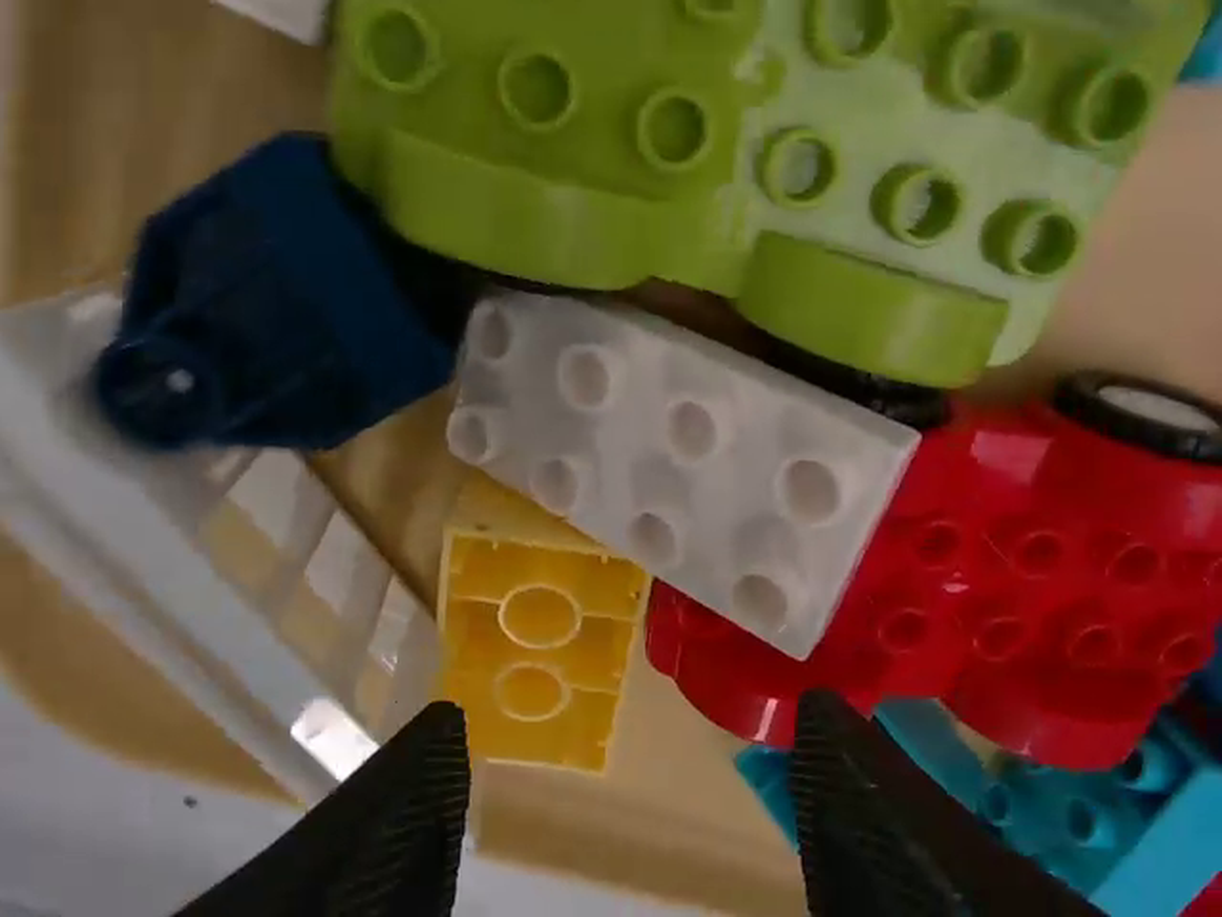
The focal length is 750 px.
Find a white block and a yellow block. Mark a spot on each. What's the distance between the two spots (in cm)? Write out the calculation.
White block: pixel (669, 449), depth ≈ 10.0 cm
Yellow block: pixel (537, 652), depth ≈ 12.5 cm
Difference in the image plane ≈ 3.9 cm
Depth difference = 12.5 - 10.0 = 2.5 cm
Distance = √(difference in the image plane² + depth difference²) = √(3.9² + 2.5²) = 4.6 cm
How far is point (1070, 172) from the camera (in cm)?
9.4
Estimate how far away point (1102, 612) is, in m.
0.120
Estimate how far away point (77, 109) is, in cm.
10.7
